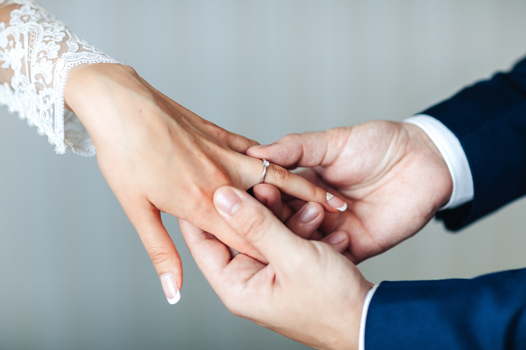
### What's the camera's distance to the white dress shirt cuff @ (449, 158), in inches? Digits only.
12.1

